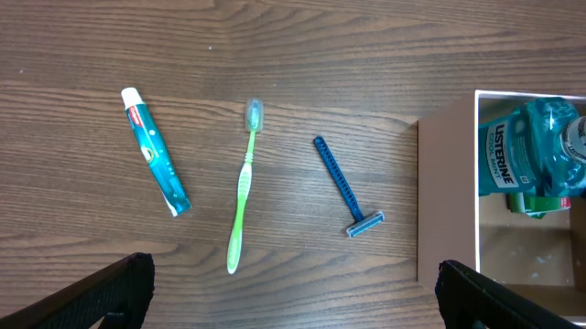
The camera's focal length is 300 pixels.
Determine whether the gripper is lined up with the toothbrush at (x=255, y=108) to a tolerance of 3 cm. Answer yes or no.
no
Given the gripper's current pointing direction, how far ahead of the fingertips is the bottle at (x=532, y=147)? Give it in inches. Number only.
5.1
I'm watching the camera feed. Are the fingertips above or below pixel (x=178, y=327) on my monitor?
above
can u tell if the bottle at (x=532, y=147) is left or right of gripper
right
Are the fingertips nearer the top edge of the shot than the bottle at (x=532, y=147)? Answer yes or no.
no
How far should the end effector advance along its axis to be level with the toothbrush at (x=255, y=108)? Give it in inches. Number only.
9.3
